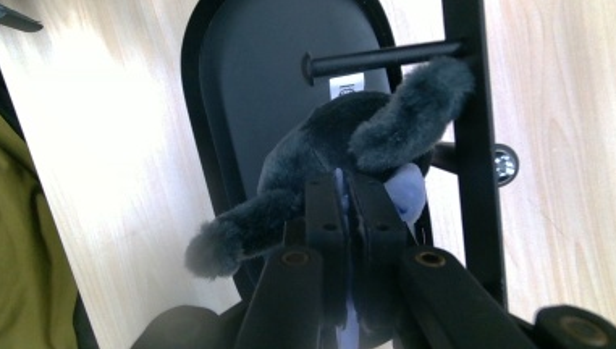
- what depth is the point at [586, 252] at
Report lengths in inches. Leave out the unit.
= 10.7
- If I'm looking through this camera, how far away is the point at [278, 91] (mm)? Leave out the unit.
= 276
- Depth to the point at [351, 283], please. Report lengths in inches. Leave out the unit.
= 3.3
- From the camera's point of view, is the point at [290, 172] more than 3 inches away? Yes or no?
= Yes
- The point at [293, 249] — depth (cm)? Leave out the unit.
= 7.1
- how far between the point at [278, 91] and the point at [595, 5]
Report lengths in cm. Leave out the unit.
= 23.6
